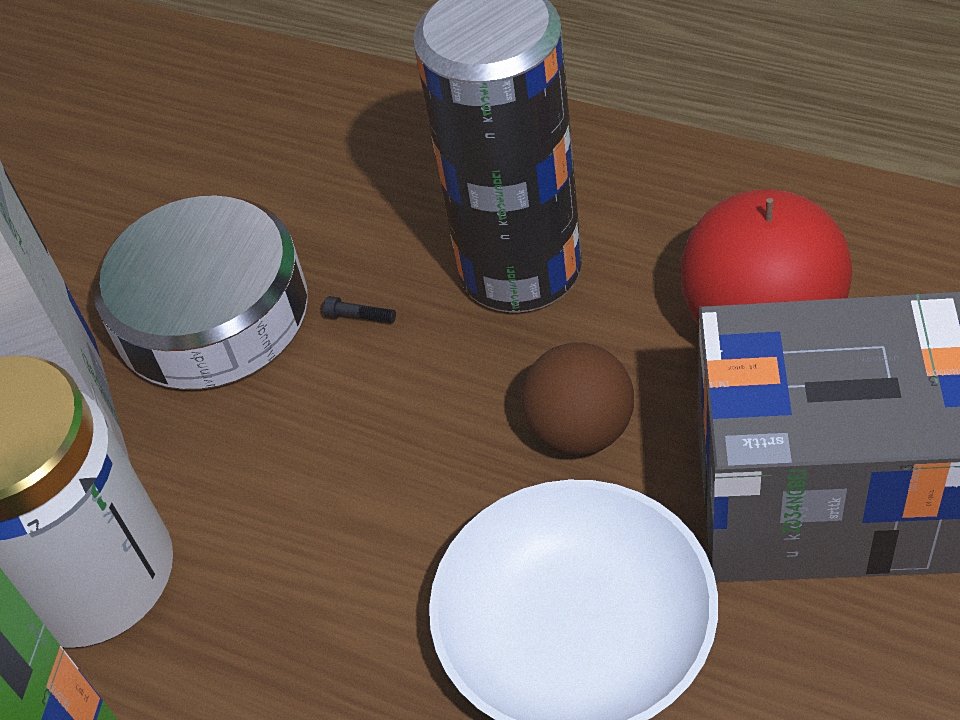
* **depth at the bowl @ (574, 605):** 0.501 metres
* **the bolt @ (356, 311) or the can @ (502, 147) in front:** the can
* **nearer of the surface at (159, 304) and the surface at (952, 461):** the surface at (952, 461)
